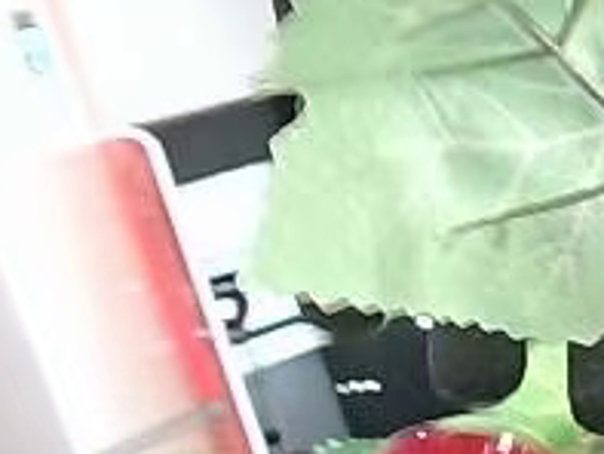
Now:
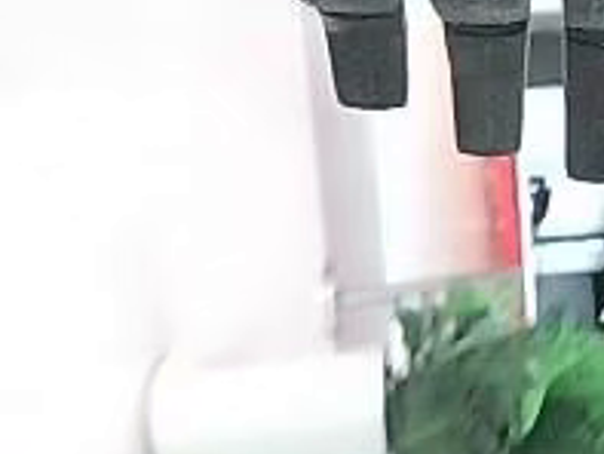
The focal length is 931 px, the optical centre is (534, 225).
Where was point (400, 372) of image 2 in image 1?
out of view
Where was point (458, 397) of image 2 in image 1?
out of view
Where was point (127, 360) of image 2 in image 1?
out of view
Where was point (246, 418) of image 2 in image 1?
out of view
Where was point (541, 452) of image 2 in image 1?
out of view
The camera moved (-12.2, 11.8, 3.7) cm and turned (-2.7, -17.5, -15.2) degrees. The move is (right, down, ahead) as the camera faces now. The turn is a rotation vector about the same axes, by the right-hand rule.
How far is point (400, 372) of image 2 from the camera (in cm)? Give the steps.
Same point in image 1: out of view, so can't triangulate
Depth by eye ≈ 165.7 cm
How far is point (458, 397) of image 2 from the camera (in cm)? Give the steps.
Same point in image 1: out of view, so can't triangulate
Depth by eye ≈ 153.3 cm
